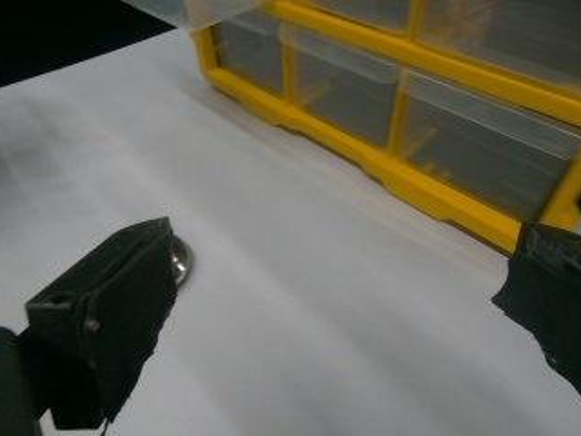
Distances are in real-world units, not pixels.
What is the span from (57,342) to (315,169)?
1.002 ft

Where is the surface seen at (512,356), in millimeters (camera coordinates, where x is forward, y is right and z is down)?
(228, 132, 82)

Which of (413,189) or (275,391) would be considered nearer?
(275,391)

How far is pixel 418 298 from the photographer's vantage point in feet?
0.851

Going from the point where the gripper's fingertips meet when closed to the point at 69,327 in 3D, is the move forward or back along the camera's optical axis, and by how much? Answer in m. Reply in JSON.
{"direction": "back", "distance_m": 0.051}

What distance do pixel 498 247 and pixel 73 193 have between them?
35.1 cm

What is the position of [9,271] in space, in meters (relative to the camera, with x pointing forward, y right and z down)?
(0.292, -0.205, 0.039)

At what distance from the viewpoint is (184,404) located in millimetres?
222

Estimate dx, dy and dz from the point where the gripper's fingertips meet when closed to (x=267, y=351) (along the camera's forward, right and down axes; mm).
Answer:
(128, -25, 75)

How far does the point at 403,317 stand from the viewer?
0.822 ft

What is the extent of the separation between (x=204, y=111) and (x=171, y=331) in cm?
25.9

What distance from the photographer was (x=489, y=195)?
0.273 metres

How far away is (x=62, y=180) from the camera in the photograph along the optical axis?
0.361 m

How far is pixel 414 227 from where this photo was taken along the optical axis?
30.2 cm

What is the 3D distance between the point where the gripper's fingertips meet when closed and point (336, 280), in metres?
0.166

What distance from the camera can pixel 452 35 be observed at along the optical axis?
23.2 centimetres

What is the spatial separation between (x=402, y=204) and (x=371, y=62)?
11.3 cm

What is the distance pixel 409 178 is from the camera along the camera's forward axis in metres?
0.304

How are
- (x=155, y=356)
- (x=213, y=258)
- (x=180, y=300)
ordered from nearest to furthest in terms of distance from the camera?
(x=155, y=356) → (x=180, y=300) → (x=213, y=258)

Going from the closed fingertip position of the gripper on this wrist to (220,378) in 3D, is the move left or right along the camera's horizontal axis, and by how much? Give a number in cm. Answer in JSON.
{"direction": "left", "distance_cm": 5.2}

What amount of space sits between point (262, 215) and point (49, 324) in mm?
260

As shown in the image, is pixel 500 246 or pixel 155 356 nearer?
pixel 155 356

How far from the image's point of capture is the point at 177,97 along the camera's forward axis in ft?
1.496

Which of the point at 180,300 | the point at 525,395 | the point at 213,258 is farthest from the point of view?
the point at 213,258

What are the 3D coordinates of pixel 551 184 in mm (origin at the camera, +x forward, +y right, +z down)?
(235, 159, -21)

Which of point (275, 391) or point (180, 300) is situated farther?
point (180, 300)

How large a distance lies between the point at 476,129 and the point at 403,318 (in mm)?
131
